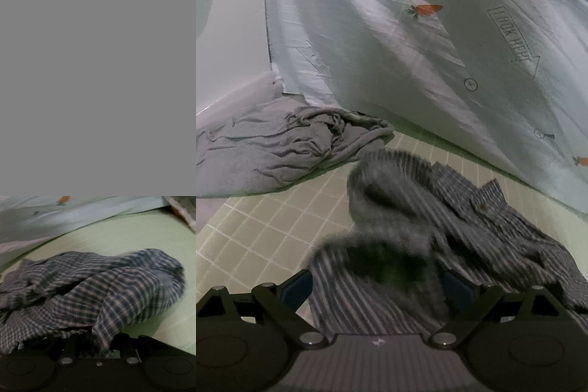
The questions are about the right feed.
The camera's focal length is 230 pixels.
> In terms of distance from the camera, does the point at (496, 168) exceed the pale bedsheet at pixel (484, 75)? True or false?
true
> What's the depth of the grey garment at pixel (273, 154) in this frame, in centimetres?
It's 35.5 cm away.
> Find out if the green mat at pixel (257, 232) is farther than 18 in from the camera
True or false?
false
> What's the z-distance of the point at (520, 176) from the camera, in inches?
That's 19.8 in.
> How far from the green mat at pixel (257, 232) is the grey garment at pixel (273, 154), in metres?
Around 0.151 m.
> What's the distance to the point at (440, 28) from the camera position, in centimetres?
33.9 cm, roughly.
